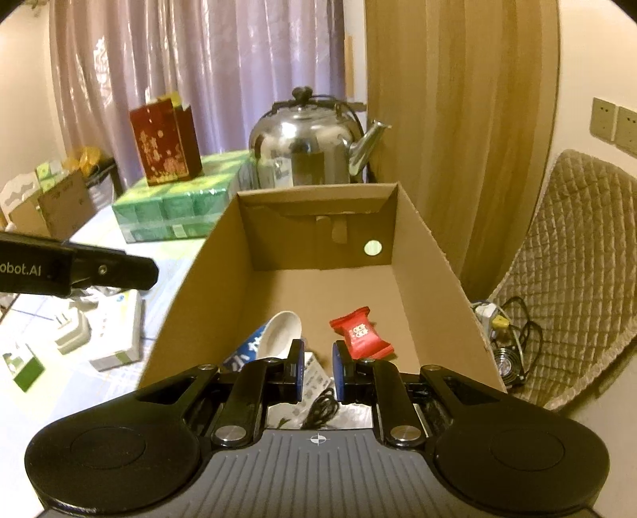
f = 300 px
> Q: distance between the white ceramic spoon at (281, 333) and the flat white carton at (120, 333)? Tell me briefly.
~226 mm
> How far is the white plug adapter at (74, 333) from me, looking through this camera? Tell me briefly.
Roughly 322 mm from the viewpoint.
> Depth to the flat white carton at (120, 333), please. Tell me briefly.
About 321 mm from the camera.
> From this vantage point, how far off is the point at (196, 262)? Tell me briefly.
Approximately 250 mm.
> Estimate the camera's range to the red foil-wrapped candy at (360, 333). Tell me briefly.
About 311 mm from the camera.
> What's the camera's distance to the point at (115, 155)? Tell me briefly.
It's 1317 mm away.
> How far from the camera would you say the white ceramic spoon at (281, 333) is? Tell me briefly.
Depth: 278 mm.
> For this image, determine the depth of the point at (368, 229). Tell me briefly.
Depth: 401 mm.
